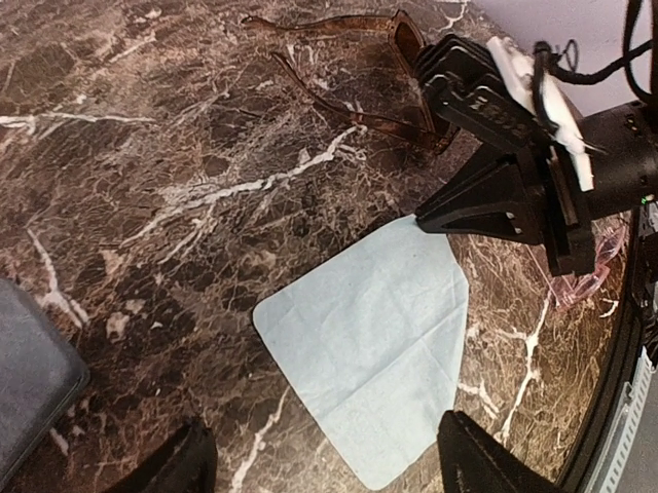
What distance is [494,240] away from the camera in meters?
0.261

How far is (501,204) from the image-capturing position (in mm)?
166

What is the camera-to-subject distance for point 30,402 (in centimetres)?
10.9

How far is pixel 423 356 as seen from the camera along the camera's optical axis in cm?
20.9

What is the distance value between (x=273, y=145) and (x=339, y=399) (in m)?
0.164

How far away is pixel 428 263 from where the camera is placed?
233 millimetres

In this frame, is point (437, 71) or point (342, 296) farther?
point (342, 296)

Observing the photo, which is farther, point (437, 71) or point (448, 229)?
point (448, 229)

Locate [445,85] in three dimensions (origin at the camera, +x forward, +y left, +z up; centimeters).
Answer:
(11.0, -4.4, 5.7)

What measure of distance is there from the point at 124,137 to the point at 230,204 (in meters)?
0.086

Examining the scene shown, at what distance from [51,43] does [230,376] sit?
0.969ft

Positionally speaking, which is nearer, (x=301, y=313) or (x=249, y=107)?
(x=301, y=313)

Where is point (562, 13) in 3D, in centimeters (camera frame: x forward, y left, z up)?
(38.2, -38.7, 37.3)

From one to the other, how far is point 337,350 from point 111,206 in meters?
0.156

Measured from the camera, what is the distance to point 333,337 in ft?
0.648

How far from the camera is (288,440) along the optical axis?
171 millimetres

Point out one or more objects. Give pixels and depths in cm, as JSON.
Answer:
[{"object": "grey case", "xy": [31, 380], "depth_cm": 11.2}, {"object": "brown sunglasses", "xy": [408, 42], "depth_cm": 27.6}]

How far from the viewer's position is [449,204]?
0.198 meters
